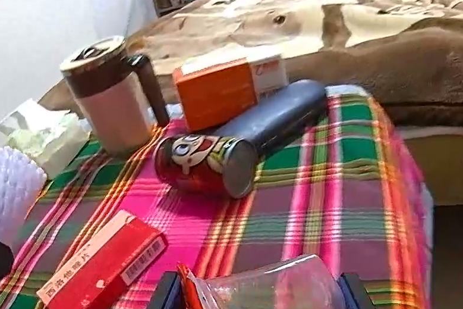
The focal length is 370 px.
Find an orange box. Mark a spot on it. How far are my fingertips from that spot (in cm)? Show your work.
Where the fingertips would meet: pixel (258, 292), depth: about 12.9 cm
Orange box: pixel (220, 85), depth: about 39.9 cm
Forward = object depth - fingertip depth = 39.9 - 12.9 = 27.0 cm
Right of the fingertips: about -4.1 cm
Down from the fingertips: about -15.6 cm
Straight-line distance = sqrt(forward^2 + right^2 + down^2) = sqrt(27.0^2 + (-4.1)^2 + (-15.6)^2) = 31.5 cm
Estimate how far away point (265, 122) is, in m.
0.367
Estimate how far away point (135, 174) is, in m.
0.392
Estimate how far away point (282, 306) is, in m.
0.107
